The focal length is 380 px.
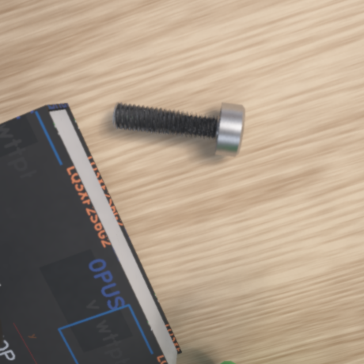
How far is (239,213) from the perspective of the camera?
18.6cm

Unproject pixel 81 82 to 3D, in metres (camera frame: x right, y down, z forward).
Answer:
(-0.046, -0.045, 0.177)

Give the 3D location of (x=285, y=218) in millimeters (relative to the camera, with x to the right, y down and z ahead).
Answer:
(51, 18, 185)

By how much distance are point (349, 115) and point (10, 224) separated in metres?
0.158

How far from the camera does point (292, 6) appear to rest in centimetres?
16.2

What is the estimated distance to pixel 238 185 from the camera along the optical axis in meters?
0.183

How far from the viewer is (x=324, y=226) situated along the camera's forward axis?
0.185 metres

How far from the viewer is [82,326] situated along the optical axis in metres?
0.178

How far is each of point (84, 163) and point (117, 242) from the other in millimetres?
40

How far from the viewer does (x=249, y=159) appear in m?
0.179

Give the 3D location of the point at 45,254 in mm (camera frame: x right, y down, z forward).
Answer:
(-60, 32, 170)

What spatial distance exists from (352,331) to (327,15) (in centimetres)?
15.8

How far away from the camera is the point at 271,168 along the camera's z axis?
0.180 meters

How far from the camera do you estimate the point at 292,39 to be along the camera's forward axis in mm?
165

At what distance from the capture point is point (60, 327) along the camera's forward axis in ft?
0.586

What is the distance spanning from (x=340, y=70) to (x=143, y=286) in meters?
0.139
